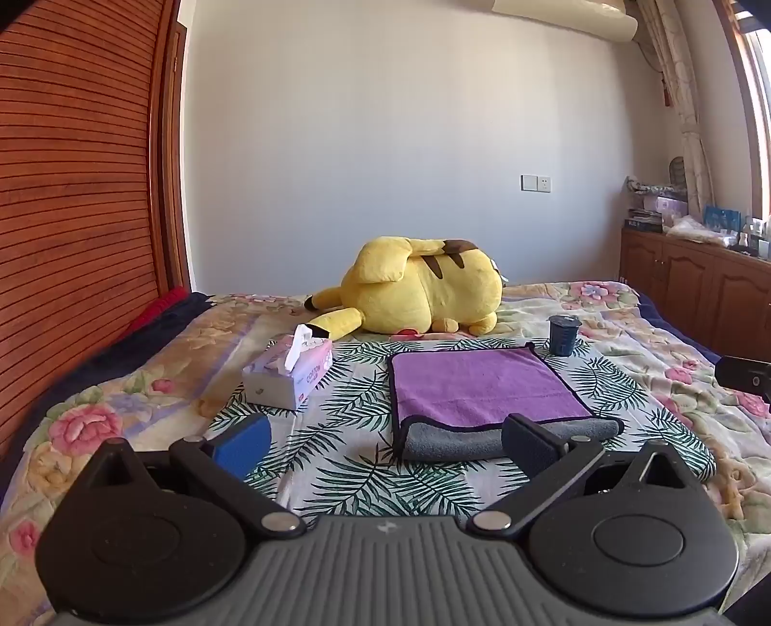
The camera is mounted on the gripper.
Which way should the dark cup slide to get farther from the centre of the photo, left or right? right
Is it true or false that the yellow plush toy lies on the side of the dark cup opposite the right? true
